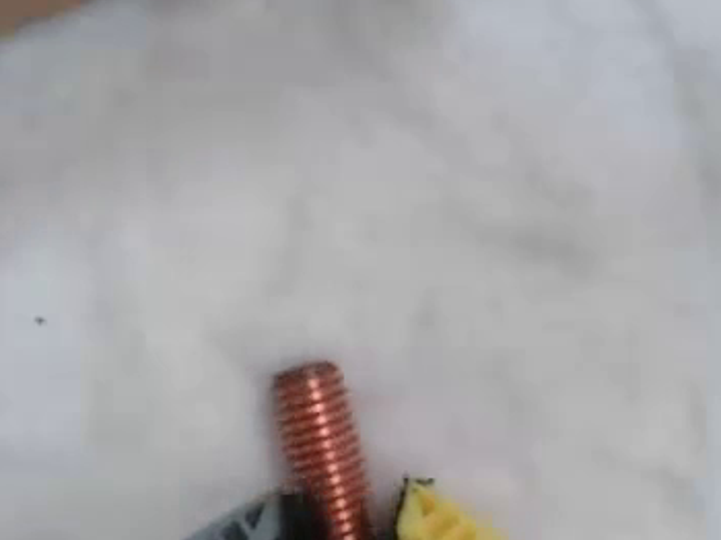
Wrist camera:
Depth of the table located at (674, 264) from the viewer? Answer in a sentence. The depth is 12.3 cm.
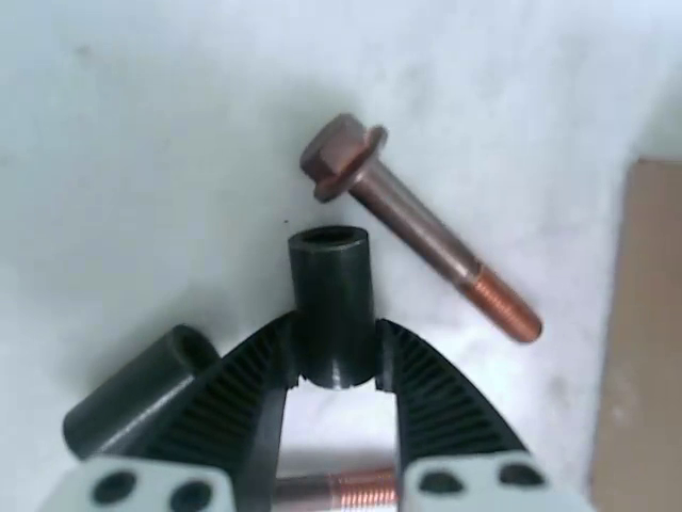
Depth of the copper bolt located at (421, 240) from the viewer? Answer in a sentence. The depth is 11.5 cm.
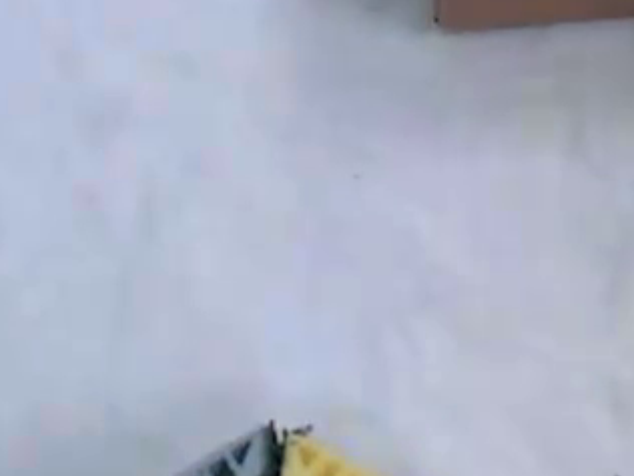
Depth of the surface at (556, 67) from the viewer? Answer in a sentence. The depth is 19.0 cm.
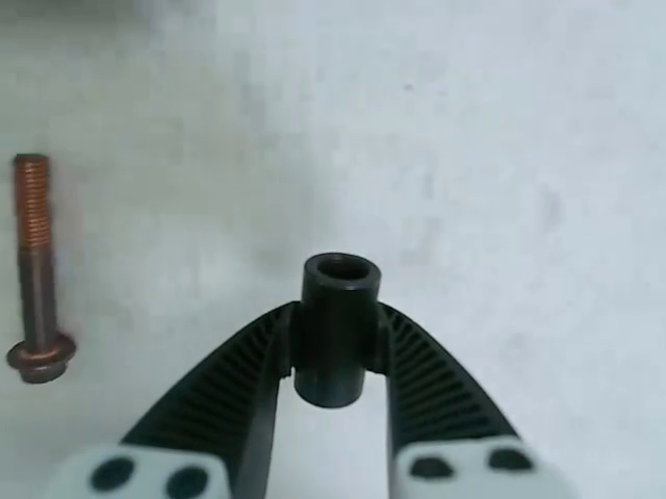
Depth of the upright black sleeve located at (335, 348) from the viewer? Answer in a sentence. The depth is 11.6 cm.
